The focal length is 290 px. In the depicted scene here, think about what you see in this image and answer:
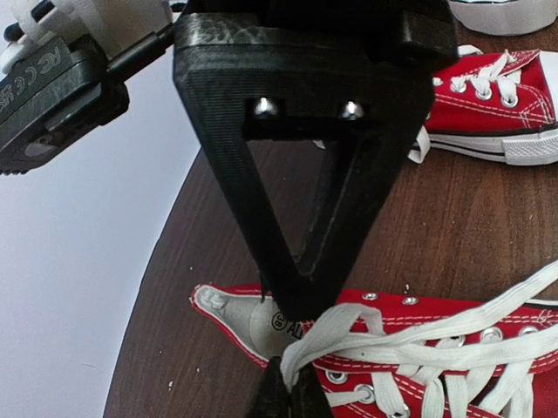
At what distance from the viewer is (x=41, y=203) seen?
0.33m

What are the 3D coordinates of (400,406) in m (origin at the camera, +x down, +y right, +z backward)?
(0.071, 0.043, -0.089)

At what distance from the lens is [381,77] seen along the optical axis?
0.07m

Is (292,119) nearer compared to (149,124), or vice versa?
(292,119)

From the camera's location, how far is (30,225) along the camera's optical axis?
1.032 feet

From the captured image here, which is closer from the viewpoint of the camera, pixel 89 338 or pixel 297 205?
pixel 297 205

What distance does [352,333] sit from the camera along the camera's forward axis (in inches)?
3.98

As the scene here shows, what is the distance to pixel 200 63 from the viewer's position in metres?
0.06

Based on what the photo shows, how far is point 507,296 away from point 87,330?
51.5 centimetres

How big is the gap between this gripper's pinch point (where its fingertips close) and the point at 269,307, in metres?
0.07

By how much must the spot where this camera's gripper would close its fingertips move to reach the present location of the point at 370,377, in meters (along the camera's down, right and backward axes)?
(0.009, 0.031, -0.006)

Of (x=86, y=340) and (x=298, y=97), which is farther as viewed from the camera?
(x=86, y=340)

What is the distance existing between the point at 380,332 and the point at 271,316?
0.07m

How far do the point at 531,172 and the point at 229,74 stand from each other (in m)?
0.18

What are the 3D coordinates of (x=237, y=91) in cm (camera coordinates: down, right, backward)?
(-2.8, -1.1, -6.1)

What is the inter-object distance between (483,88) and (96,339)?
1.835 ft

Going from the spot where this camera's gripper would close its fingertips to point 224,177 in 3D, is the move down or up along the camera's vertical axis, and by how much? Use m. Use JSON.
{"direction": "up", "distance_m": 0.063}

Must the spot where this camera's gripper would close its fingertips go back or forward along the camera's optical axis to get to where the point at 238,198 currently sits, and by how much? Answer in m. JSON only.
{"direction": "back", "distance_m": 0.019}

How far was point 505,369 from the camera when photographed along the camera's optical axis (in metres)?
0.08

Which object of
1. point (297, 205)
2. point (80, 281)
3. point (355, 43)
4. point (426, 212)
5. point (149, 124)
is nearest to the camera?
point (355, 43)

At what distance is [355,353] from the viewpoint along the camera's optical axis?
0.10 m

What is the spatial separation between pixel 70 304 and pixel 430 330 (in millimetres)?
475

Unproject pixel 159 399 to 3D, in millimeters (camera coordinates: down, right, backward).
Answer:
(209, -147, -272)

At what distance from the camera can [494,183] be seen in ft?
0.50

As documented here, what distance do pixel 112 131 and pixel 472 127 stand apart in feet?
1.54

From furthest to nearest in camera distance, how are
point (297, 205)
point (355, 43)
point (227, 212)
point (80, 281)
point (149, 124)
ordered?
1. point (149, 124)
2. point (80, 281)
3. point (227, 212)
4. point (297, 205)
5. point (355, 43)

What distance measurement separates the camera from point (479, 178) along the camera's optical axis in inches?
6.37
